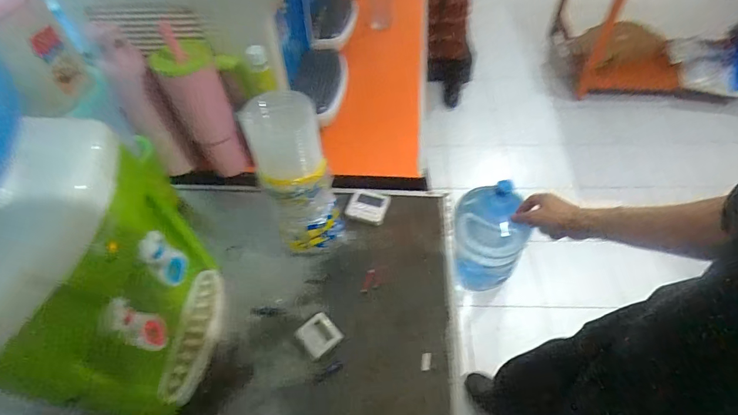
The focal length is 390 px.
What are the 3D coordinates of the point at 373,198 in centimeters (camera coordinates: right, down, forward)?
(1.0, -1.9, 78.7)

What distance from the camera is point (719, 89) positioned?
2086 millimetres

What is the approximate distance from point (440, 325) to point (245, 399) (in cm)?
32.2

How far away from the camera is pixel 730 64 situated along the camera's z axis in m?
2.038

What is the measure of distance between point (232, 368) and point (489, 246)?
3.039 ft

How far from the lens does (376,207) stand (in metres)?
0.770

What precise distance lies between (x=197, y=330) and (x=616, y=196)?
7.949 feet

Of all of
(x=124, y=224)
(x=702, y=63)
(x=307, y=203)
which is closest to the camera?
(x=124, y=224)

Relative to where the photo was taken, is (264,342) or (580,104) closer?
(264,342)

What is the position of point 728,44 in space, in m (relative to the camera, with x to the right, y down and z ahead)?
(1.883, -0.855, 2.030)

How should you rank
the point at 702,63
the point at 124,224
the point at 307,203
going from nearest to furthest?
the point at 124,224, the point at 307,203, the point at 702,63

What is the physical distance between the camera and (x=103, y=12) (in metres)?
0.623

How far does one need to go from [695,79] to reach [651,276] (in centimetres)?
132.3

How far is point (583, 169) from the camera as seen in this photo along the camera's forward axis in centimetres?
226.7

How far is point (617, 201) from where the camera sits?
2.317 metres

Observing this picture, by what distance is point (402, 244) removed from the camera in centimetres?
72.8

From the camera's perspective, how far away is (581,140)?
2144mm

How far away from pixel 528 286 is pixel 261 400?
1248 millimetres

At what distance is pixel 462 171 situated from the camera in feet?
7.627

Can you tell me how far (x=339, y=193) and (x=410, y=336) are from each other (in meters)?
0.319

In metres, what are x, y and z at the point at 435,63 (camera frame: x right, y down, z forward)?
(0.428, -0.925, 2.484)

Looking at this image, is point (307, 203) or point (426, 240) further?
point (426, 240)

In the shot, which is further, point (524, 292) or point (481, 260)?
point (524, 292)
